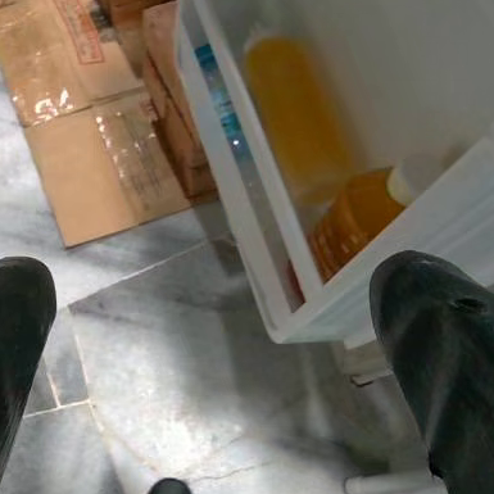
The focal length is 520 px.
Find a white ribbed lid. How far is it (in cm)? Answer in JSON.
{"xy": [417, 171], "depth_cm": 29.5}
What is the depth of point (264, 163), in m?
0.397
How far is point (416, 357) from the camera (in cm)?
8.3
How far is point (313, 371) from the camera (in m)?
0.728
